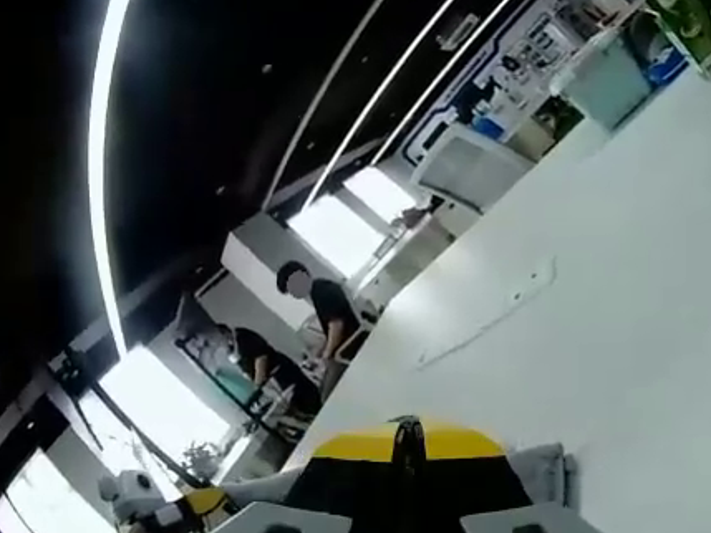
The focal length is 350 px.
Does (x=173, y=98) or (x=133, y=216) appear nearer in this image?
(x=173, y=98)

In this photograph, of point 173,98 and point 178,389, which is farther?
point 178,389

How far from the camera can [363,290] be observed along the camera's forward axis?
3635mm

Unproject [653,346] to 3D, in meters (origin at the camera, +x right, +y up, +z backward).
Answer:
(0.185, -0.052, -0.157)

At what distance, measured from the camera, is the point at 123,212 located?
2.602 m

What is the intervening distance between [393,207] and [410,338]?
5.146 m

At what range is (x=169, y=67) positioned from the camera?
189.6 centimetres

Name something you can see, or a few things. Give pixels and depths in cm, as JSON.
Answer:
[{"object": "towel", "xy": [549, 469], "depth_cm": 15.0}]

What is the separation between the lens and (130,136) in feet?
6.833

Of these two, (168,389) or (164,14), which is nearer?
(164,14)

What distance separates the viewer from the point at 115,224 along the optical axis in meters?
2.590

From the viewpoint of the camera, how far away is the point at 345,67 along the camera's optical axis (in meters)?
3.779

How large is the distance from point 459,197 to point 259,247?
3.718 m

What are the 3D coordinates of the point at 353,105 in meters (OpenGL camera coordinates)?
(-0.072, 2.354, -4.756)

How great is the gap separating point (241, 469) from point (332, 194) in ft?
14.848

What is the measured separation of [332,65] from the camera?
3.495 metres

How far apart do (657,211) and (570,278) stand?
0.386ft

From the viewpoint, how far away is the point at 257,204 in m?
4.758
